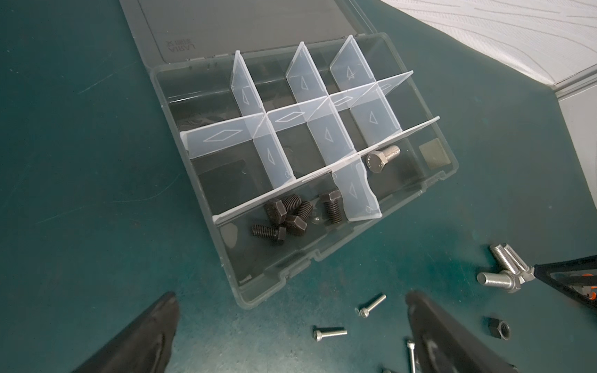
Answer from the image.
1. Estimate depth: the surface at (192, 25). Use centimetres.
25.6 centimetres
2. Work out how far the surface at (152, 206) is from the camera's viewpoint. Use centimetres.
20.3 centimetres
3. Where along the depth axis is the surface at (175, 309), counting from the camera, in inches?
3.7 inches
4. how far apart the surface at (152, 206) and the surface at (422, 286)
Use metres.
0.304 metres
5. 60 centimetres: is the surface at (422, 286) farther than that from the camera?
no
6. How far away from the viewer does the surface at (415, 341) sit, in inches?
3.8 inches
